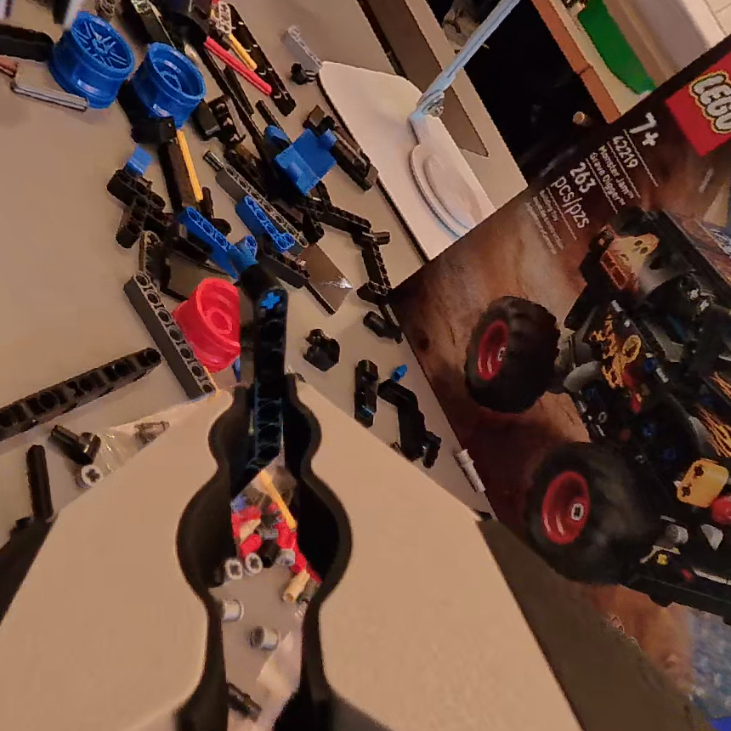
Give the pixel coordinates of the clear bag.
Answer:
[269,510]

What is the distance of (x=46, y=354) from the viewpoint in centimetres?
21.4

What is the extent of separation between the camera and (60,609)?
7.3cm

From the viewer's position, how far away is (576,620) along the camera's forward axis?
81 millimetres

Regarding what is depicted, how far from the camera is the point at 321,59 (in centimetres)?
50.7

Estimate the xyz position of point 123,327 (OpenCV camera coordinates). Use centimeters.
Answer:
(-9.1, -1.3, 24.6)

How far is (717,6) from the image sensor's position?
1.381ft

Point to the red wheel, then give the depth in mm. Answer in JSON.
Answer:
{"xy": [209, 323], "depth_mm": 251}

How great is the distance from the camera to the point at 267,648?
0.21 metres

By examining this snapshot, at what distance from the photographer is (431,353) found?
0.39 m

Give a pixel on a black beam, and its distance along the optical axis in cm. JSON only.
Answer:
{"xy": [269, 373], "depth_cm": 13.5}

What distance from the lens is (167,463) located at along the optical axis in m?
0.10
